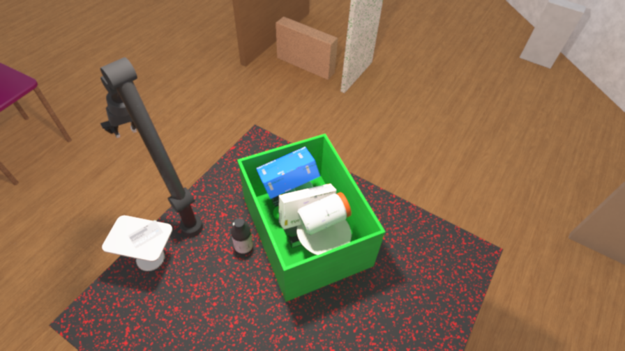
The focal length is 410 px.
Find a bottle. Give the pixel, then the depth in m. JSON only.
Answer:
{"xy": [242, 237], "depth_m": 1.244}

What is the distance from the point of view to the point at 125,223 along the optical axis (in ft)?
4.022

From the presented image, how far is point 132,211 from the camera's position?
227.2cm

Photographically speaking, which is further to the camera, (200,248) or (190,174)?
(190,174)

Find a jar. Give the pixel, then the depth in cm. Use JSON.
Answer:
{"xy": [324, 213], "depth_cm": 116.9}

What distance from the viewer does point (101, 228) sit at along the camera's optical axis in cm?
220.3

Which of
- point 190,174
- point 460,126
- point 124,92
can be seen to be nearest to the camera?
point 124,92

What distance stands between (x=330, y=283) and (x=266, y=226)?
29.4 cm

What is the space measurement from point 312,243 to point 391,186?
4.168 ft

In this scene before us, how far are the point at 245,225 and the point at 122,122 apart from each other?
0.489 m

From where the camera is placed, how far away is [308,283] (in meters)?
1.206

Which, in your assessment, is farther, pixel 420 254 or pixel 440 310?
pixel 420 254

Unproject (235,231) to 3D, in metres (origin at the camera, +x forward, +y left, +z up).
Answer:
(1.237, 0.230, -0.168)

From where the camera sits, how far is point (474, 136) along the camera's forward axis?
2.704 meters

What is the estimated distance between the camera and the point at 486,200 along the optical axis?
2.395m

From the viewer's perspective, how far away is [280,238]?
1.367 m

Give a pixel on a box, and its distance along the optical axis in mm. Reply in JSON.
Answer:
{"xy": [288, 172], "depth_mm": 1242}

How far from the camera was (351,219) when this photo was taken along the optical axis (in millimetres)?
1354

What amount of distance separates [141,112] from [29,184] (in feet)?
5.920

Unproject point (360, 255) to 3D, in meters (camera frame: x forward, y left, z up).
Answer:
(1.209, -0.142, -0.235)
